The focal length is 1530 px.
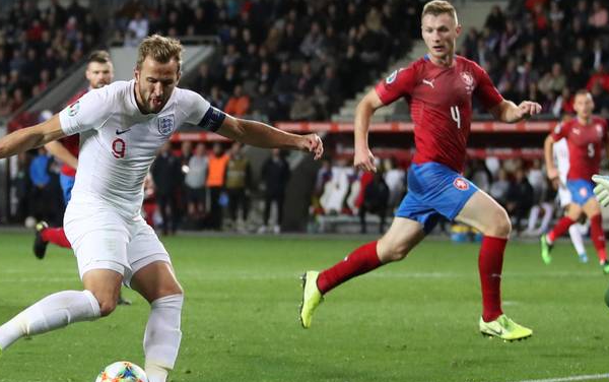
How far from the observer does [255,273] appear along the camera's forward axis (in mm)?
19614

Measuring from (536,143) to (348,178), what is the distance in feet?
13.1

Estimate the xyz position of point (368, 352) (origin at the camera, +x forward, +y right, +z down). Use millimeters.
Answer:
(11122, 470, 1174)

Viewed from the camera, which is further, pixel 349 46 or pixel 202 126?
pixel 349 46

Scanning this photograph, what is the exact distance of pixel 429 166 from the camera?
11.3m

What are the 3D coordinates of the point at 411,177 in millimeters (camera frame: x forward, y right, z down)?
(11327, 796, -102)

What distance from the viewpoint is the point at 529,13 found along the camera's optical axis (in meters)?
33.8

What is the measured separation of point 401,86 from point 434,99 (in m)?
0.26

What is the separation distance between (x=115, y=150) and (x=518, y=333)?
3520 millimetres

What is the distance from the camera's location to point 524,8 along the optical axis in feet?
113

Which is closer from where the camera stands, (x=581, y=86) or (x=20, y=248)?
(x=20, y=248)

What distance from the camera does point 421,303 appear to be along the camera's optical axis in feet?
50.3

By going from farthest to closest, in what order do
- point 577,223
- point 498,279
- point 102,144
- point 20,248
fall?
point 20,248 → point 577,223 → point 498,279 → point 102,144

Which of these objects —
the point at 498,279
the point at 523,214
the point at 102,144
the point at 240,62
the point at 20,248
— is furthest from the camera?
the point at 240,62

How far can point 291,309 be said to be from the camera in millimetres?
14630

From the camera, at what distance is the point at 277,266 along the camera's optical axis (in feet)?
69.3

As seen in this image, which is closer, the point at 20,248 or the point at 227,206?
the point at 20,248

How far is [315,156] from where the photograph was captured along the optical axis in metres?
8.88

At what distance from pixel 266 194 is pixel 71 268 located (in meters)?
12.4

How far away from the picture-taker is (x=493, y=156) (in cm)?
3158

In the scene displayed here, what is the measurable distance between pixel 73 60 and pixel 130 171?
3182 centimetres

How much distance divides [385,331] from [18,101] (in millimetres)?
26836

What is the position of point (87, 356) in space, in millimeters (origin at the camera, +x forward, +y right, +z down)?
(10702, -1518, 1156)
